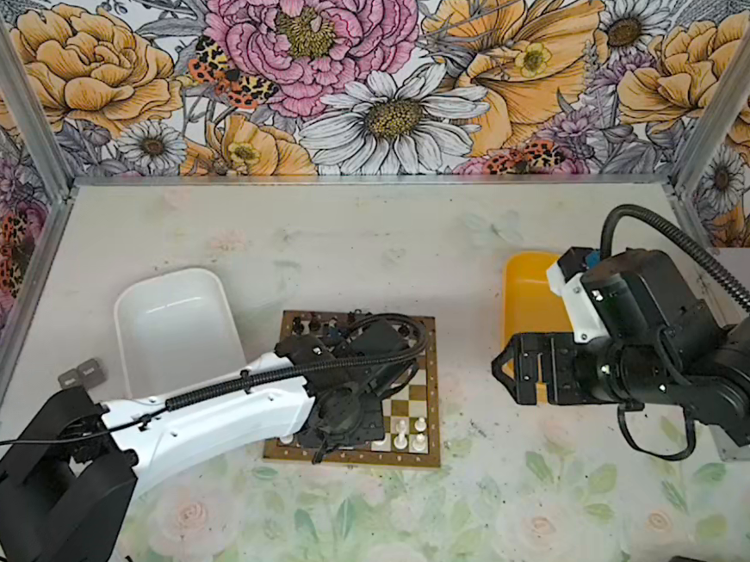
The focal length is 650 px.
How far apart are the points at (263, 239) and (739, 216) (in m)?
0.822
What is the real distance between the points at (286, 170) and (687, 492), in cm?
84.5
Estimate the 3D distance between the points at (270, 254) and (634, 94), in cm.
69.8
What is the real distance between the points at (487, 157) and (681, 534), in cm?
70.9
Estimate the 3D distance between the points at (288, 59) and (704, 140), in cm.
77.2
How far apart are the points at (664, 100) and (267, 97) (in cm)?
70.4
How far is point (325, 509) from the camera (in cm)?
85.1
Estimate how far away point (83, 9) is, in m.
1.022
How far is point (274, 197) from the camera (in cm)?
124.2
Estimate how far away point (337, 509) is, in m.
0.851
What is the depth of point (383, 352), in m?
0.667
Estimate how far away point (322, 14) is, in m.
1.033
